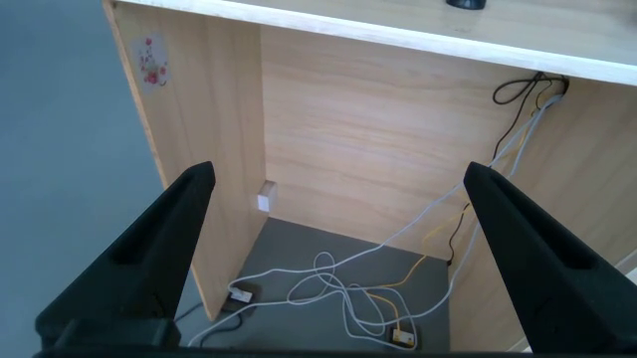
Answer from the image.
1. how far away is point [337, 305] from the camera in this shot
(Unit: mm)
1156 mm
2. Determine whether point [286, 318] is positioned farther from the camera than point [481, 325]. True or false?
True
3. Distance between point [337, 305] and point [311, 138] please
(Unit: mm)
576 mm
4. Which is farther out, point [560, 101] or point [311, 138]?
Point [311, 138]
